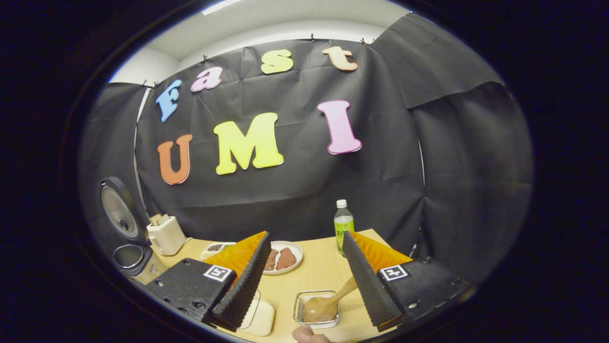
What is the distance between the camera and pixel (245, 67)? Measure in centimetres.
In camera coordinates, pixel (245, 67) has a depth of 63.6 centimetres.
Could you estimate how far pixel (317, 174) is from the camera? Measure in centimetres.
Measured from the camera, pixel (317, 174) is 67.3 centimetres away.
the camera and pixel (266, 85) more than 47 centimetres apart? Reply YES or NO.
YES.
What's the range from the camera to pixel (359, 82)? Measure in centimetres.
The range from the camera to pixel (359, 82) is 63.4 centimetres.
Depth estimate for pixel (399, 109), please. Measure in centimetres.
The distance from the camera to pixel (399, 109) is 64.1 centimetres.
